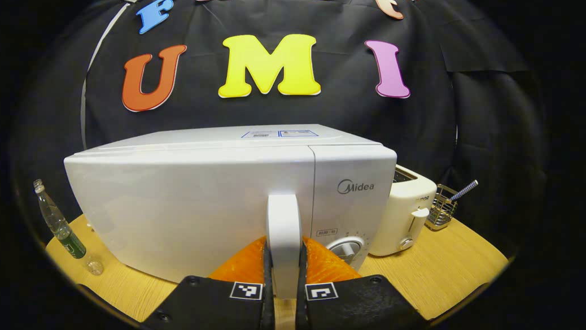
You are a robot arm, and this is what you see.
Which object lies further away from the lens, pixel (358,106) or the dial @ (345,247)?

Pixel (358,106)

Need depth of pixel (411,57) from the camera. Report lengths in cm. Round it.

48 cm

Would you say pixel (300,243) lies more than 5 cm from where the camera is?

Yep

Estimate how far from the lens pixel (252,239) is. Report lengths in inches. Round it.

5 in

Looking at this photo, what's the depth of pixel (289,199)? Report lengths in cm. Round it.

11 cm

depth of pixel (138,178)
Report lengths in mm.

101 mm

